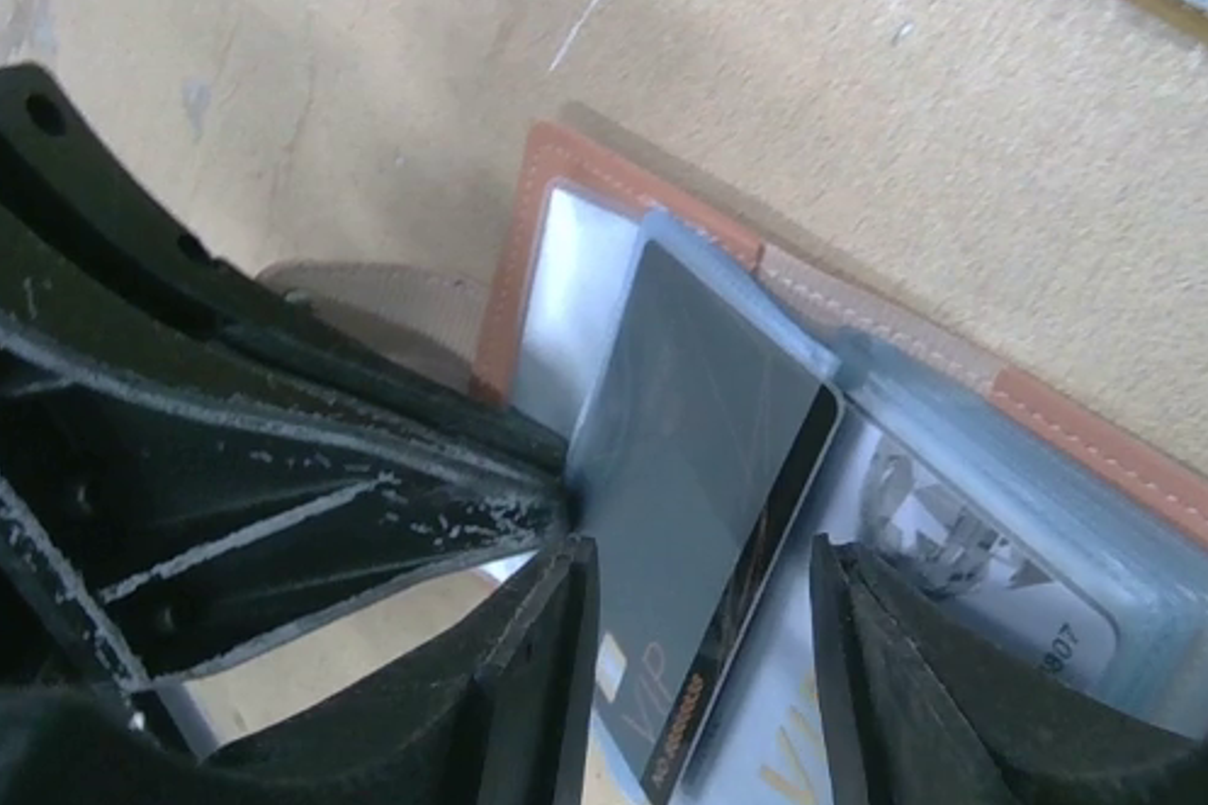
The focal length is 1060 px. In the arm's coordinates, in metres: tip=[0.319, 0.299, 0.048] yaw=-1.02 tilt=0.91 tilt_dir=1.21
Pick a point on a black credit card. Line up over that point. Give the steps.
Black credit card: at (713, 414)
Going straight down, the gripper lands at: (778, 497)
Gap right in the image ≈ -0.016 m
Gap up in the image ≈ 0.010 m
Image right, in the arm's axes = (cos(yaw), sin(yaw)) = (cos(-1.02), sin(-1.02)) = (0.523, -0.852)
Image up, in the arm's axes = (-sin(yaw), cos(yaw)) = (0.852, 0.523)
Move = gap right × image right + gap up × image up = -0.016 × (0.523, -0.852) + 0.010 × (0.852, 0.523) = (0.000, 0.019) m
Target = tip + move = (0.319, 0.299) + (0.000, 0.019) = (0.319, 0.318) m
Distance to move = √(0.000² + 0.019²) = 0.019 m
Lined up before moving (within 0.02 m)? 0.019 < 0.02, so yes
